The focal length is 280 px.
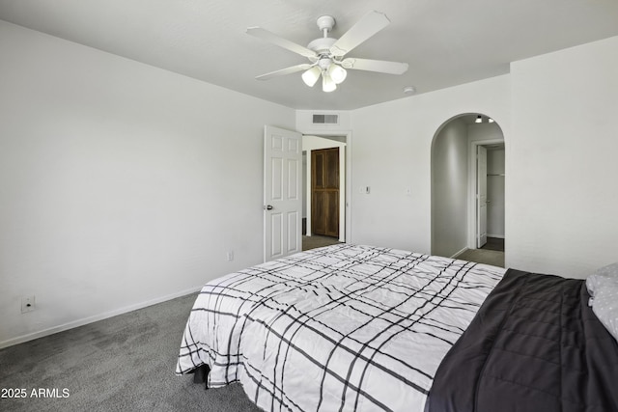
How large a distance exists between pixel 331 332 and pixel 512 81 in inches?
120

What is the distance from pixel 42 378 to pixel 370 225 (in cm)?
369

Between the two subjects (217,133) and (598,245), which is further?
(217,133)

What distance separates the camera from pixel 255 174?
3.83 meters

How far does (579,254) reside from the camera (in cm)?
246

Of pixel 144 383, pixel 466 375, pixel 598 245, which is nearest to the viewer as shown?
pixel 466 375

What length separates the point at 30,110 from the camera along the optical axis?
2.20 metres

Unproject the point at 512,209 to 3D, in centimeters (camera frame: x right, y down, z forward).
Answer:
(201, 4, 278)

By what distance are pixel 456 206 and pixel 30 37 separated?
18.1ft

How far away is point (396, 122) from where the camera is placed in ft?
12.9

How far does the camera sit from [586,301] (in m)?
1.27

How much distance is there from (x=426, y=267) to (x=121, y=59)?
323cm

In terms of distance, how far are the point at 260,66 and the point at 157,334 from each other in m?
2.61

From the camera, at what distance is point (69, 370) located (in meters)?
1.85

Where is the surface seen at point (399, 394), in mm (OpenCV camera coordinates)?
(281, 587, 875)

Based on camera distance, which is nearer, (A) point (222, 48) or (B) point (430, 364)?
(B) point (430, 364)

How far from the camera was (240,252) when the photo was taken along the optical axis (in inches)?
145

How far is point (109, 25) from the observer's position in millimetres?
2141

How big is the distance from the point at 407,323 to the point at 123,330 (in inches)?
93.4

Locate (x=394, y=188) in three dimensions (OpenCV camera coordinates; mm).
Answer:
(1213, -247, 3986)

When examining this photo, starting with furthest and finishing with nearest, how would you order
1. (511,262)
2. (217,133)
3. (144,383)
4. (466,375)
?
1. (217,133)
2. (511,262)
3. (144,383)
4. (466,375)

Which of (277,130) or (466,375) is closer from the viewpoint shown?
(466,375)

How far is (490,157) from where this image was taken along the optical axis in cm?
647
